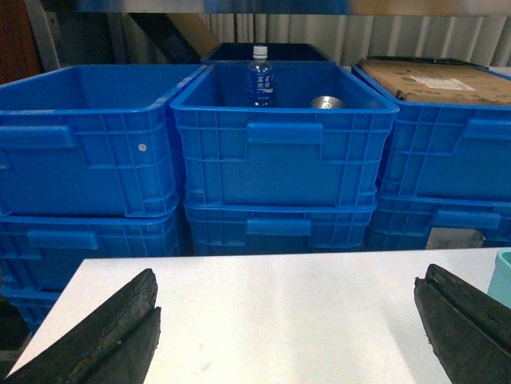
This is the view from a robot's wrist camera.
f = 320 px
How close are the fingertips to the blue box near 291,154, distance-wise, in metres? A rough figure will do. 0.37
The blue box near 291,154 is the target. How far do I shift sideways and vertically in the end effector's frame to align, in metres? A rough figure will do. right by 0.04 / down by 0.11
